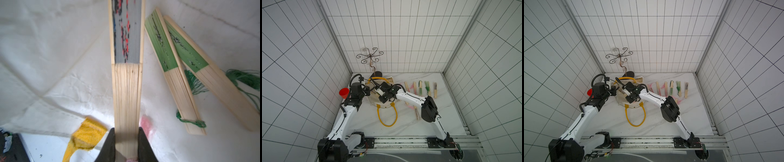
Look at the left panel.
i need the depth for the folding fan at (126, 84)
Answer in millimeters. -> About 69mm
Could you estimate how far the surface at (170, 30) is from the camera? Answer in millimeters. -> About 148mm
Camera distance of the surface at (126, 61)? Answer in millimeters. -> About 65mm
